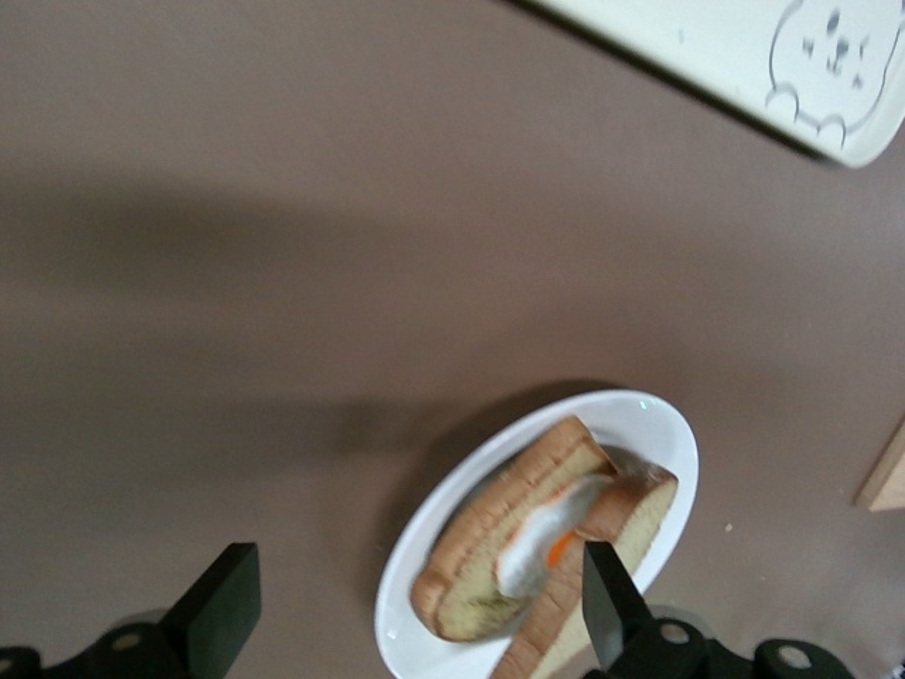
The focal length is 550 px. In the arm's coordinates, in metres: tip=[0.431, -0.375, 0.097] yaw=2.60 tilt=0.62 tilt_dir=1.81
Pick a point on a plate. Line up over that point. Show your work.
Plate: pixel (629, 420)
Where the gripper would land: (330, 388)
Error right in the image ~ 0.157 m
Error up in the image ~ -0.056 m
Image right, in the arm's axes = (cos(yaw), sin(yaw)) = (cos(2.60), sin(2.60)) = (-0.857, 0.516)
Image up, in the arm's axes = (-sin(yaw), cos(yaw)) = (-0.516, -0.857)
Move = error right * image right + error up * image up = 0.157 * (-0.857, 0.516) + (-0.056) * (-0.516, -0.857) = (-0.106, 0.129) m
Target = tip + move = (0.431, -0.375) + (-0.106, 0.129) = (0.325, -0.246) m
Length of the move = sqrt((-0.106)**2 + 0.129**2) = 0.167 m
Lined up before the move (within 0.02 m)? 0.167 >= 0.02, so no
